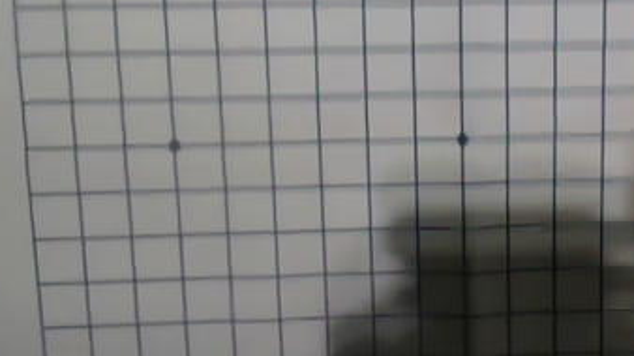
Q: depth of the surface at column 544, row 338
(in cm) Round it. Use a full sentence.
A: The surface at column 544, row 338 has a depth from the camera of 42 centimeters.
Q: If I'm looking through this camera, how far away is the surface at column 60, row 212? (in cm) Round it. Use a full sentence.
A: Looking through the camera, the surface at column 60, row 212 is about 43 centimeters away.
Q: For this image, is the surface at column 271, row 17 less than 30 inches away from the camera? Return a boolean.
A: True
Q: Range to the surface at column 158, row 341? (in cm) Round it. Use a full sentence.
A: Looking through the camera, the surface at column 158, row 341 is about 44 centimeters away.
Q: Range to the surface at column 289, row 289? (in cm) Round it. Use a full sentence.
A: Relative to the camera, the surface at column 289, row 289 sits at a depth of 43 centimeters.
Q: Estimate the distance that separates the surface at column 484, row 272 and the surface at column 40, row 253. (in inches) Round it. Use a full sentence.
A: The segment joining the surface at column 484, row 272 and the surface at column 40, row 253 has a length of 9 inches.
